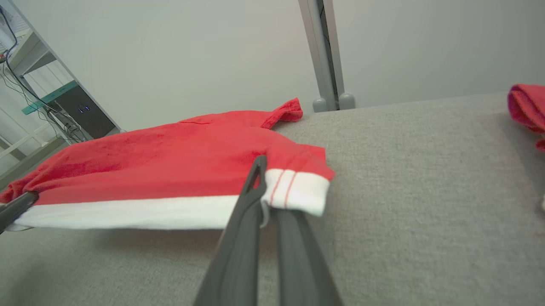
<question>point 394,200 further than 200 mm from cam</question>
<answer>no</answer>
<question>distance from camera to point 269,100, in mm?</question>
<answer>638</answer>
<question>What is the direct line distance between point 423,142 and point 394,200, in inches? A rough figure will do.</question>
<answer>3</answer>
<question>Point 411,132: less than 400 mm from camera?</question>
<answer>yes</answer>
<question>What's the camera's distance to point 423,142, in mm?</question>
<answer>194</answer>
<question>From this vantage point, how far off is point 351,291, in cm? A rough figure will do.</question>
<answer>12</answer>
